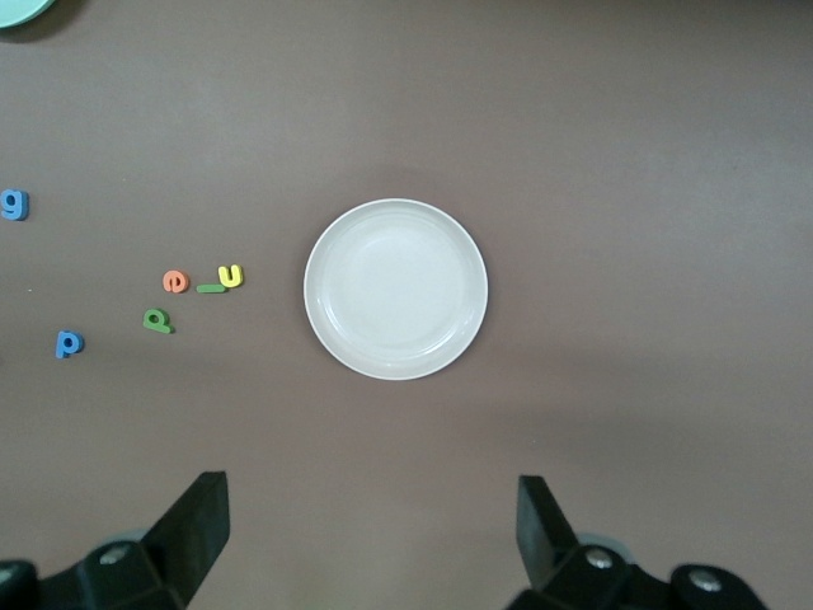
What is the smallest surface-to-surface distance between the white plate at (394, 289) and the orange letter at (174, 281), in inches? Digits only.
5.3

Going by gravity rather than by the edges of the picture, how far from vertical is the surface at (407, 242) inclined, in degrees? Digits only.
88

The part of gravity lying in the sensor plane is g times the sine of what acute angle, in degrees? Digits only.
10

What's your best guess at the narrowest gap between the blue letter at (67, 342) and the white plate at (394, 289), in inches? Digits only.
10.7

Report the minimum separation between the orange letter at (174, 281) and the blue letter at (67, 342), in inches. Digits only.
4.7

